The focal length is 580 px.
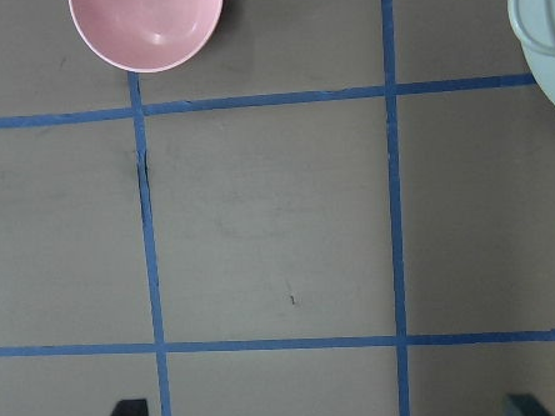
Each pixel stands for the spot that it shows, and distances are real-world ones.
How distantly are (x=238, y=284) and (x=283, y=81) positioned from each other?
20.0 cm

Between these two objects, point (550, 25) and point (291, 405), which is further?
point (291, 405)

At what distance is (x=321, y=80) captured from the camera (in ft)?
1.748

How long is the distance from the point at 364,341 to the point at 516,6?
326 mm

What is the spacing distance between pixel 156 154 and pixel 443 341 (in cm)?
32.9

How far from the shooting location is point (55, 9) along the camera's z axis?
1.808 feet

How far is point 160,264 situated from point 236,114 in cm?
16.7

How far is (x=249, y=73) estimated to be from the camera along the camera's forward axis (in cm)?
53.9

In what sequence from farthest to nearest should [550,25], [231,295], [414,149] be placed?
[231,295], [414,149], [550,25]

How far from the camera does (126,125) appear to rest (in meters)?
0.559

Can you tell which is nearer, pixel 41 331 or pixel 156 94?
pixel 156 94

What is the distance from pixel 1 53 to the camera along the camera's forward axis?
56.3cm

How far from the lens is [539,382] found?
1.801 ft

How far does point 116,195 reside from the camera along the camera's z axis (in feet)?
1.871

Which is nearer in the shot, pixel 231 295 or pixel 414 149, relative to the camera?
pixel 414 149

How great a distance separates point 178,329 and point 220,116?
0.710 ft

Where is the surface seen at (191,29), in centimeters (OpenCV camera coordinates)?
(-7.8, -16.3, 52.6)

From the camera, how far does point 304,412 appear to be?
580 millimetres

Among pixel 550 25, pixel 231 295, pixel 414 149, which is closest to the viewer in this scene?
pixel 550 25

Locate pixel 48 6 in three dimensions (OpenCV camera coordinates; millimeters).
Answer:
(-220, -193, 552)

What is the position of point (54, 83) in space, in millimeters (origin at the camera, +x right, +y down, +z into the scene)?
(-217, -122, 561)

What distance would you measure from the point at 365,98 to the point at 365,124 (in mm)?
24

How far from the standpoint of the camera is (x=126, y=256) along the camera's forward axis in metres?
0.578
